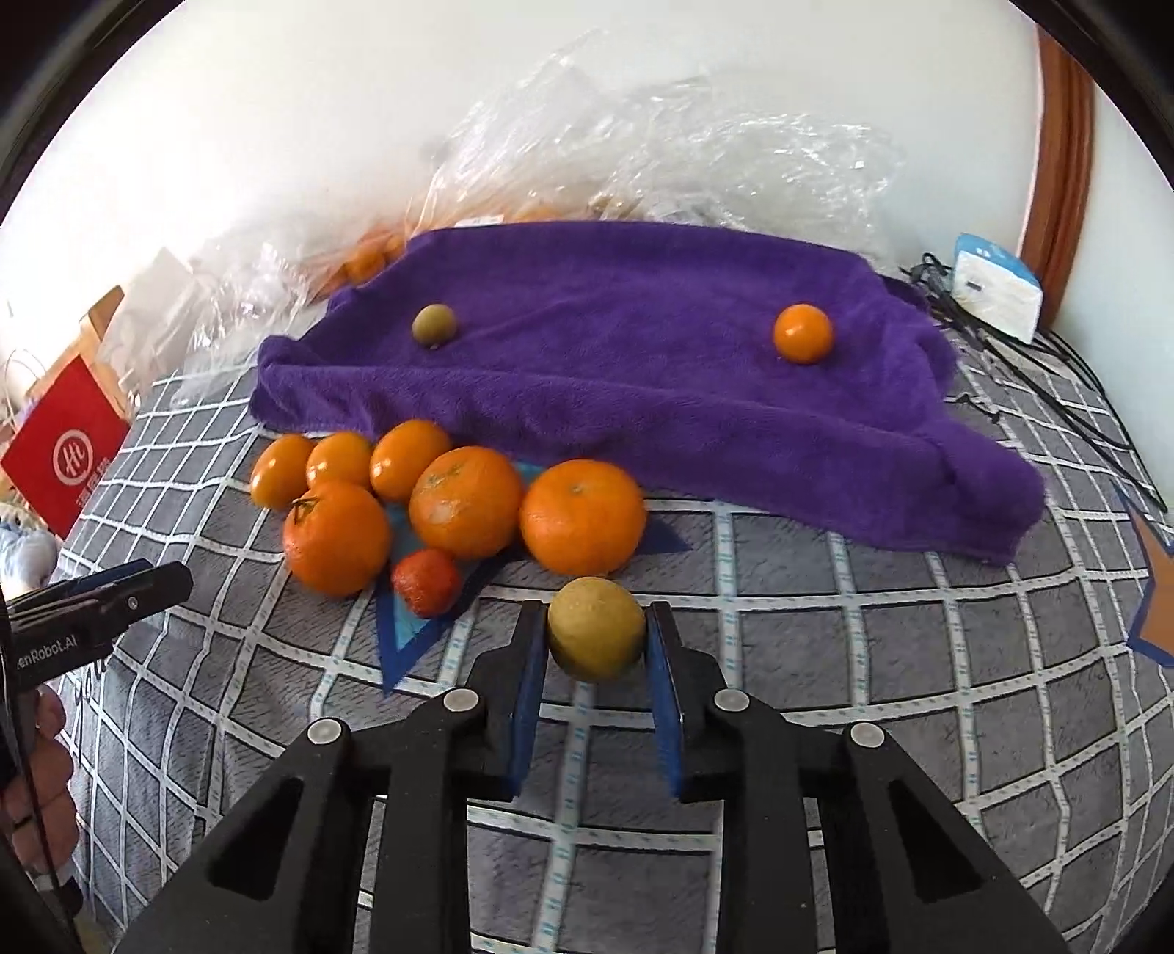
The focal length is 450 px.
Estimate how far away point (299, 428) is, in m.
0.215
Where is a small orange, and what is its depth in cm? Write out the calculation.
Position in the image: (462, 508)
Edge pixels: (446, 551), (491, 449)
Size in pixels = sqrt((491 - 446)**2 + (551 - 449)**2) = 111 px
True size ~ 3.7 cm
Depth = focal length * true size / size in pixels = 450 * 3.7 / 111 = 15.0 cm
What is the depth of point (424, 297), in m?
0.284
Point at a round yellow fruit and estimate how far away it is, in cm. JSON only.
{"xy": [593, 617], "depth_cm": 10.2}
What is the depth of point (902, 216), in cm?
33.2
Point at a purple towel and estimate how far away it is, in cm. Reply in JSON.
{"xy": [621, 343], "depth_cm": 22.7}
